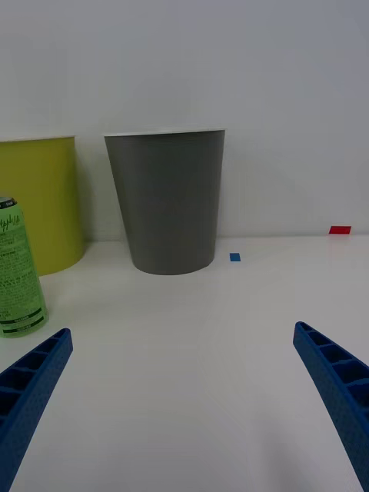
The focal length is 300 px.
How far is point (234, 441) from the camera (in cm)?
24.0
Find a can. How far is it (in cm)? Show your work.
Location: (22, 303)
Opposite edges: (23, 219), (23, 334)
Apparent size = 334 - 219 = 115 px
Actual size ~ 14.3 cm
Distance from the camera = focal length * actual size / apparent size = 300 * 14.3 / 115 = 37.3 cm
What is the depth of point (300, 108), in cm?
57.4
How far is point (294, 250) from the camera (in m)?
0.60
